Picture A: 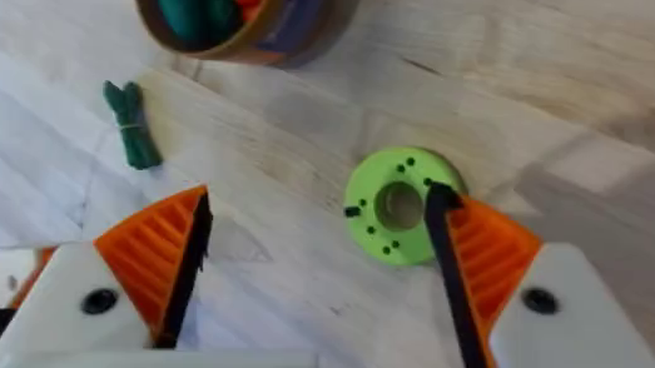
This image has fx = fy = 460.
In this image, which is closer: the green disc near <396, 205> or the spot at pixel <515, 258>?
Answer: the spot at pixel <515, 258>
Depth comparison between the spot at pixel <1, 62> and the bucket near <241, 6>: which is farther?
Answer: the spot at pixel <1, 62>
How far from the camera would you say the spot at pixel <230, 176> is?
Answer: roughly 43.6 cm
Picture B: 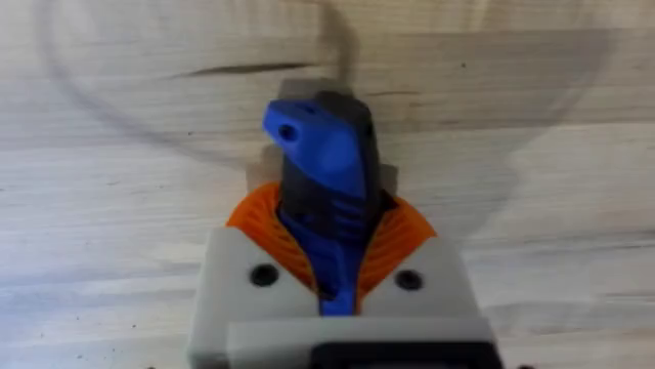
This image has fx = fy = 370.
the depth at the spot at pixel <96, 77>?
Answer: roughly 15.3 cm
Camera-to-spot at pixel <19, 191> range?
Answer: roughly 18.0 cm
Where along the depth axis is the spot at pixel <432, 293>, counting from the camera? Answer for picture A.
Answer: roughly 35.0 cm
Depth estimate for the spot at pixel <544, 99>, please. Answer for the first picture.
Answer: roughly 30.7 cm
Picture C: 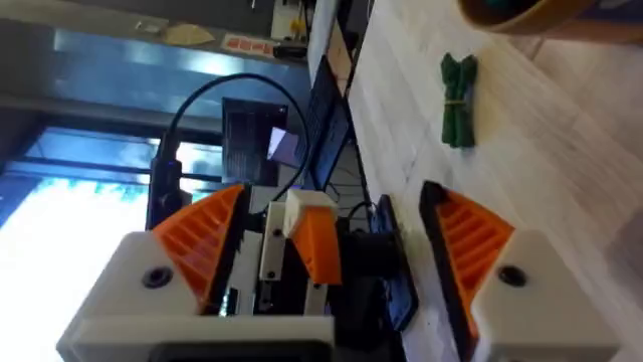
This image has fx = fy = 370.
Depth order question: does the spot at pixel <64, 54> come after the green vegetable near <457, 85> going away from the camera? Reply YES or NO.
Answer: YES
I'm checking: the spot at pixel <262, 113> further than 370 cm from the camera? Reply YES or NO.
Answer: NO
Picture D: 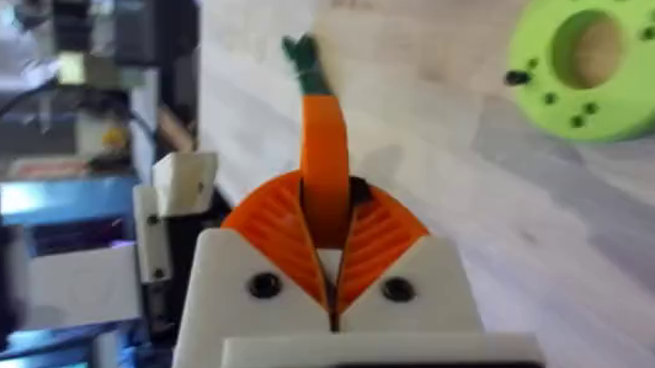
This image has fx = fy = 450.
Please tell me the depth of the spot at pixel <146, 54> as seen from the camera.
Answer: roughly 211.9 cm
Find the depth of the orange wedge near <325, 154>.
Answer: roughly 18.9 cm
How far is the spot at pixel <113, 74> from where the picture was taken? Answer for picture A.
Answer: roughly 50.9 cm
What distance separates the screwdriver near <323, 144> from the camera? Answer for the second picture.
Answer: roughly 15.7 cm
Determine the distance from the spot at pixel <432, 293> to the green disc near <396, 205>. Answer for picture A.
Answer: roughly 7.2 cm
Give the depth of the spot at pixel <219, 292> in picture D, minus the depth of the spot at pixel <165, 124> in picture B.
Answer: -3.1 cm
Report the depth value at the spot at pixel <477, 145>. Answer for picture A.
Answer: roughly 32.8 cm
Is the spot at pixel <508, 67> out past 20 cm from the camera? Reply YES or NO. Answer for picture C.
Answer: YES
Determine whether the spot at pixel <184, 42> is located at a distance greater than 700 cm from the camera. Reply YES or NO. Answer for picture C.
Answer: NO
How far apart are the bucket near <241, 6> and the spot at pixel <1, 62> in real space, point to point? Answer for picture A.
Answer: roughly 47.7 cm
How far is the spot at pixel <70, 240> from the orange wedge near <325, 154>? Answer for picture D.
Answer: roughly 204.0 cm
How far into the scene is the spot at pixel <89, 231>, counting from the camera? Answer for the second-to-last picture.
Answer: roughly 304.9 cm
